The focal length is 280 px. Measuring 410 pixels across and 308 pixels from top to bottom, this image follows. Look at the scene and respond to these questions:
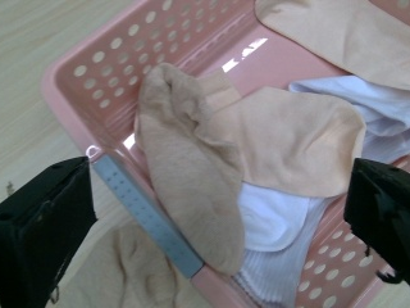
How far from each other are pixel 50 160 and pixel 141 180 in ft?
0.33

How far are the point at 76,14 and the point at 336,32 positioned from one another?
0.819 ft

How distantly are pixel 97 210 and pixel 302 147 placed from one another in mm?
171

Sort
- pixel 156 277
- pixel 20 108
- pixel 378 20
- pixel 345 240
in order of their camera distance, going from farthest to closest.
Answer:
pixel 378 20, pixel 20 108, pixel 156 277, pixel 345 240

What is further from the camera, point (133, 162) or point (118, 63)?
point (133, 162)

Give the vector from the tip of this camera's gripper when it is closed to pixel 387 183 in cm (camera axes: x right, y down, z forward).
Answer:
(4.5, 0.1, -3.7)

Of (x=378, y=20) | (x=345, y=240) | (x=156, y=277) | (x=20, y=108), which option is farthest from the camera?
(x=378, y=20)

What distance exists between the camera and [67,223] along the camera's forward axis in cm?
7.4

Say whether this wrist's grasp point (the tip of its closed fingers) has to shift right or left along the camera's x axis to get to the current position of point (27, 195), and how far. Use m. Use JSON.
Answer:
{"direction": "left", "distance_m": 0.048}

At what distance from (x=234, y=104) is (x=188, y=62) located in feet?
0.20

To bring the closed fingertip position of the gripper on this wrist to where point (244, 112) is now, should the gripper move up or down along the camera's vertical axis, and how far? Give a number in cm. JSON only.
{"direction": "up", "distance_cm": 4.1}

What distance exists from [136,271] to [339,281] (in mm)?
142

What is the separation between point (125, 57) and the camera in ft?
0.66

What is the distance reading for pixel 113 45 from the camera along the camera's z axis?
184 mm

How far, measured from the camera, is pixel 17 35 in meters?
0.26

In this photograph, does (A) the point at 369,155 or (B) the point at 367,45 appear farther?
(B) the point at 367,45

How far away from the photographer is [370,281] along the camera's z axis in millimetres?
139

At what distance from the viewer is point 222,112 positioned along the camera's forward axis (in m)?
0.23

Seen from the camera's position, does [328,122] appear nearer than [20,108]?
Yes

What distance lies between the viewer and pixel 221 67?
0.25 metres

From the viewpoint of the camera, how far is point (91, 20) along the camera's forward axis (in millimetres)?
265

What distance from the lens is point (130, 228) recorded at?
221 millimetres

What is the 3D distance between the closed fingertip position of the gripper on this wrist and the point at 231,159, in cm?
10.9

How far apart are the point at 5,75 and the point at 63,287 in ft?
0.64

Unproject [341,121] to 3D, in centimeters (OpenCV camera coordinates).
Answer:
(10.4, -2.5, 21.5)

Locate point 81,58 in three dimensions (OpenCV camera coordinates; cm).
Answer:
(-7.8, -6.0, 17.1)

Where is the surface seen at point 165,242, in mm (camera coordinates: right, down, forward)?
(-20, 45, 140)
